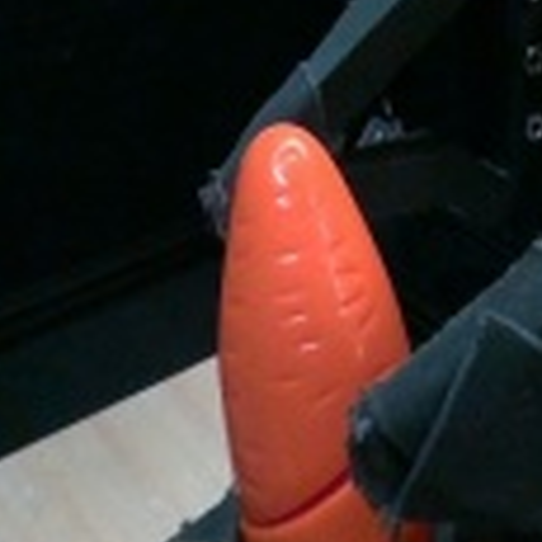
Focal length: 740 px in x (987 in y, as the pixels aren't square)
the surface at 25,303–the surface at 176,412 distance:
27.2 centimetres
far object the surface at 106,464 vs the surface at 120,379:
the surface at 120,379
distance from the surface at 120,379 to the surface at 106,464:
24.9 centimetres
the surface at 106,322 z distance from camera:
60.5 centimetres
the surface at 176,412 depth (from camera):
34.2 centimetres
